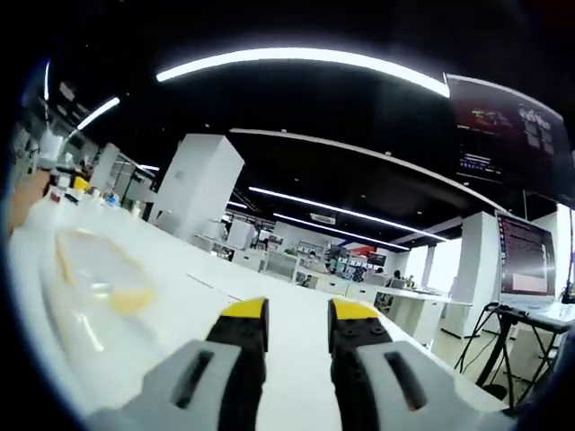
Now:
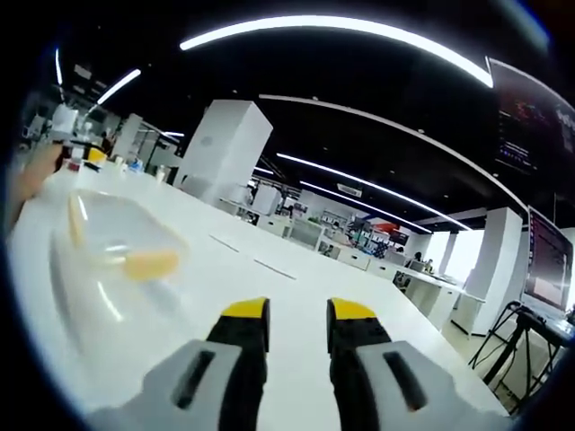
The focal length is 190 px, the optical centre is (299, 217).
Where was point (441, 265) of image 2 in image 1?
[423, 279]
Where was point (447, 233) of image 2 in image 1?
[425, 248]
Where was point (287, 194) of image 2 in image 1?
[262, 227]
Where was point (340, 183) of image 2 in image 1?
[313, 213]
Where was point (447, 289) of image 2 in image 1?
[431, 301]
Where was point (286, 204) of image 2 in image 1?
[260, 237]
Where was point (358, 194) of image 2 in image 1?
[332, 221]
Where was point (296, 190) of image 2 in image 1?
[271, 223]
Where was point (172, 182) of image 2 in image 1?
[147, 218]
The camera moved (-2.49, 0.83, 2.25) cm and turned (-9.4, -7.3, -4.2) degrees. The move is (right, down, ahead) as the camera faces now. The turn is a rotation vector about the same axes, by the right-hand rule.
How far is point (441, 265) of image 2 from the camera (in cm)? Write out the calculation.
Same point in image 1: (423, 279)
Lens distortion: too large to triangulate
Estimated depth ≈ 418.4 cm
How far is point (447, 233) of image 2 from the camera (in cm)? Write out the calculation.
Same point in image 1: (425, 248)
Lens distortion: too large to triangulate
Estimated depth ≈ 426.2 cm
